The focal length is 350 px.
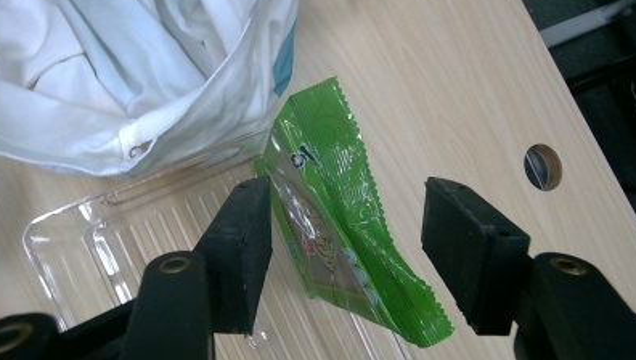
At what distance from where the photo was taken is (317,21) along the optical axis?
316mm

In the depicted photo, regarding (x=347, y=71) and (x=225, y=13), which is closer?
(x=225, y=13)

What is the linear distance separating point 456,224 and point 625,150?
1.54m

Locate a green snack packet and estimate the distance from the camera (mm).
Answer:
(339, 222), 147 mm

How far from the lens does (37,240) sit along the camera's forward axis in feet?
0.78

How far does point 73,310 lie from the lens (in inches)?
9.25

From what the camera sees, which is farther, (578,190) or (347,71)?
(578,190)

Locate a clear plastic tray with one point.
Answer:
(98, 246)

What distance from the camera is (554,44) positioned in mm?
1241

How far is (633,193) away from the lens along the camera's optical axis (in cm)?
121.0

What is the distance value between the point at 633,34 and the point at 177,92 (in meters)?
1.78

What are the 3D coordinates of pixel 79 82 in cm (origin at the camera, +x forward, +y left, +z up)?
(24.4, 16.8, 6.9)

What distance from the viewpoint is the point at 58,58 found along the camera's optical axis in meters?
0.24

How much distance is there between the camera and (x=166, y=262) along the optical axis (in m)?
0.07

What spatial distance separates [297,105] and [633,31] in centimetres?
180.3

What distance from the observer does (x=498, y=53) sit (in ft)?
1.20

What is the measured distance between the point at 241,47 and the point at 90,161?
9.8cm

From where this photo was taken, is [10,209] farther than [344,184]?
Yes

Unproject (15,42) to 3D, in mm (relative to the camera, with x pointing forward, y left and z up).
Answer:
(243, 211, 96)
